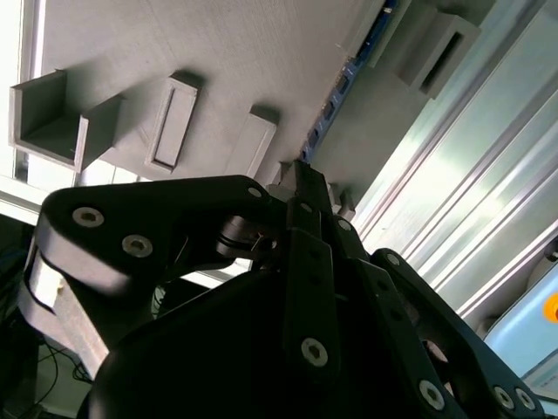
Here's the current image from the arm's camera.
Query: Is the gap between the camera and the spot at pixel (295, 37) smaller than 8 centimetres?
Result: nope
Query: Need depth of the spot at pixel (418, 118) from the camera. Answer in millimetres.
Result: About 207 millimetres.
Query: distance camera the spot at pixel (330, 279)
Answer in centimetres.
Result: The spot at pixel (330, 279) sits about 8.7 centimetres away.
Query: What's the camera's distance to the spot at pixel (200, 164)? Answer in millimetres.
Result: 220 millimetres.
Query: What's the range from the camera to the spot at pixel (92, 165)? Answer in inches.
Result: The spot at pixel (92, 165) sits about 9.2 inches away.
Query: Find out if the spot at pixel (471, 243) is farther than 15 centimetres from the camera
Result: yep
